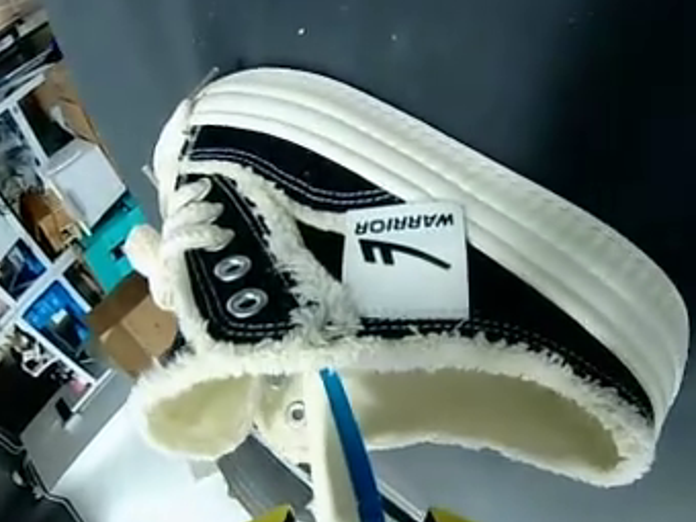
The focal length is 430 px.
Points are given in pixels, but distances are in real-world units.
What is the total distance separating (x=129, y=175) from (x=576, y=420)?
0.518 metres

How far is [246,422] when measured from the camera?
0.145 meters

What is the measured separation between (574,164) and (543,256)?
0.031m

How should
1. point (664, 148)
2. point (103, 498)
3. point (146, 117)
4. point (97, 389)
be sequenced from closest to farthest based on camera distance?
1. point (664, 148)
2. point (146, 117)
3. point (103, 498)
4. point (97, 389)

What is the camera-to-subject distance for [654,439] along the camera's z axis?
0.304 ft

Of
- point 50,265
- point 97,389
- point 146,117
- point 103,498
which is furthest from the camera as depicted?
point 97,389

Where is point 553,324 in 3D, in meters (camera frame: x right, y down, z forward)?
(0.054, 0.015, 0.103)

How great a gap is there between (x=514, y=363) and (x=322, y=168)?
3.34 inches

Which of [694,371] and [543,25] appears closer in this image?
[543,25]

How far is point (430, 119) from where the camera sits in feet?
0.466

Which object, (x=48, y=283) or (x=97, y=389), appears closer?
(x=48, y=283)

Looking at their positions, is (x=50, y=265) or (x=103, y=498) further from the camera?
(x=103, y=498)

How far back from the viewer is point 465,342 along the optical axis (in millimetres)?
101

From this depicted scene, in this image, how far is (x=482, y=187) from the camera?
12.5 centimetres

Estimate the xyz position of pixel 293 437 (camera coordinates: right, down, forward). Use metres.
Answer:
(-0.022, 0.069, 0.159)

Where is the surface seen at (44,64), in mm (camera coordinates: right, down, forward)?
(-1515, -1101, 1632)

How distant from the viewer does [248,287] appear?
0.392 ft

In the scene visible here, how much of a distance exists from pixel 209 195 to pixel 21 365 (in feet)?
10.514

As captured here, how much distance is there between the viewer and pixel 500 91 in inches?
4.55

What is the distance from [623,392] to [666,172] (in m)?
0.060

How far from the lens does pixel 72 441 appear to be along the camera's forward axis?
102.83 inches

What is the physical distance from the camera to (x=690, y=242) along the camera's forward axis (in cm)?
9.5

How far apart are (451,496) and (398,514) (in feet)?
2.896
